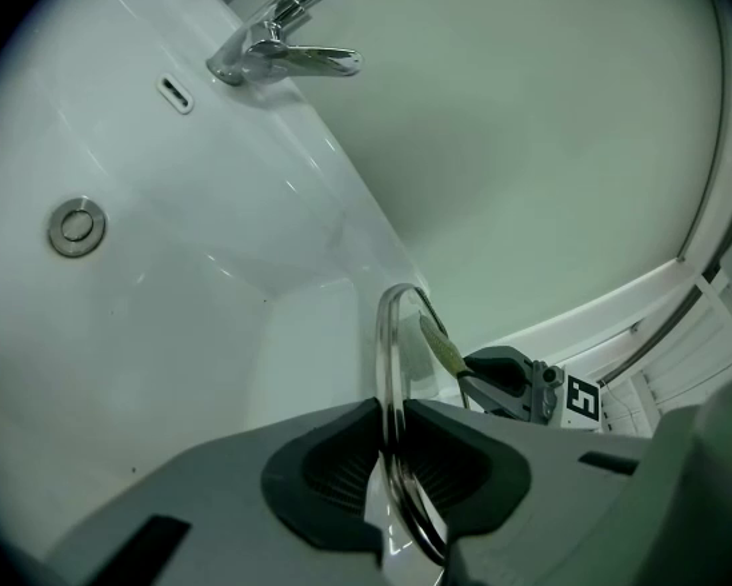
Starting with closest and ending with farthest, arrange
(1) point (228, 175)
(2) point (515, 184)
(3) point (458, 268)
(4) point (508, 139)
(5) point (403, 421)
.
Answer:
(5) point (403, 421) < (1) point (228, 175) < (4) point (508, 139) < (2) point (515, 184) < (3) point (458, 268)

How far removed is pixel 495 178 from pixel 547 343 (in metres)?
1.024

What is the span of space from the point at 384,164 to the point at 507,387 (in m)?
0.466

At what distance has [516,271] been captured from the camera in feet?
2.030

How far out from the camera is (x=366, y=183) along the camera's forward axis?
426mm

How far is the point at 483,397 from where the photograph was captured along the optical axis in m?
0.190

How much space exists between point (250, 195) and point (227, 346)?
170mm

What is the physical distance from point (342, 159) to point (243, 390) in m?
0.324

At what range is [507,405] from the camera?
0.178 m

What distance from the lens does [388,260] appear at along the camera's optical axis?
0.365m

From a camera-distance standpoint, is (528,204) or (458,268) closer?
(528,204)

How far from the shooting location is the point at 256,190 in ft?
0.651

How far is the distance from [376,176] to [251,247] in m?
0.319

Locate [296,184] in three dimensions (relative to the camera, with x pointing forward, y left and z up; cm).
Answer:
(22.3, 8.4, 12.9)

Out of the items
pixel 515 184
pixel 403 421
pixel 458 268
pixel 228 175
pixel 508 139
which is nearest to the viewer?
pixel 403 421

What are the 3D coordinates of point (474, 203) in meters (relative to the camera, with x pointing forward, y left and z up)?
(0.452, -0.272, 0.233)

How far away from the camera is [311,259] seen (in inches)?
10.41

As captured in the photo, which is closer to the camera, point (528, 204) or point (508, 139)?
point (508, 139)

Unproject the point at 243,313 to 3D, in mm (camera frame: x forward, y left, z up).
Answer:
(232, 152, -23)

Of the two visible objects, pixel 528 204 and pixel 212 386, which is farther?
pixel 528 204

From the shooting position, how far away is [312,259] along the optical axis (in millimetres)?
265

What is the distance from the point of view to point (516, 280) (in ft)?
2.140

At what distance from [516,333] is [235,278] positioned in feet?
4.267
